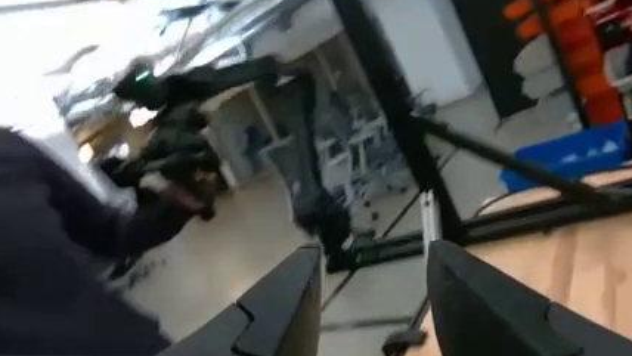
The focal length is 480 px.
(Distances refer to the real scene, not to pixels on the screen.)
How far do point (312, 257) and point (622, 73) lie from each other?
2760 mm

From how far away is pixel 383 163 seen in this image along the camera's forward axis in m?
5.027

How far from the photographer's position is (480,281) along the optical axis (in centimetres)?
8.2

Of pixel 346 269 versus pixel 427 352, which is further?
pixel 346 269

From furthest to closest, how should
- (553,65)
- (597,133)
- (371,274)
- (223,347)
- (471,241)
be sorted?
1. (553,65)
2. (597,133)
3. (371,274)
4. (471,241)
5. (223,347)

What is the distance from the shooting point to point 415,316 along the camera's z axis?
658 mm

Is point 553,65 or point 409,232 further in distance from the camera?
point 553,65

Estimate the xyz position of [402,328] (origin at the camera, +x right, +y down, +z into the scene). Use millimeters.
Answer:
(117, 204, 647)

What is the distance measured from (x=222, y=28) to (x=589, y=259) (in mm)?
5328

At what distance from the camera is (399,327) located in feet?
2.155

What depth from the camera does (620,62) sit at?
2.341 meters

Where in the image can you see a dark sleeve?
(77, 206)

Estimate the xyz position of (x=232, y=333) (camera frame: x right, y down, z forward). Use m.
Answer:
(-0.011, 0.021, 0.065)

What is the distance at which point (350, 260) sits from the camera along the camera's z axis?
0.941 m

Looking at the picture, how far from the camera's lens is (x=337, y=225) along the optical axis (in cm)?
93.8

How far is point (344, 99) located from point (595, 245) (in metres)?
4.688

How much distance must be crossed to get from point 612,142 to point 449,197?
2.015m

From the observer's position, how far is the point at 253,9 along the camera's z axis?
5391mm
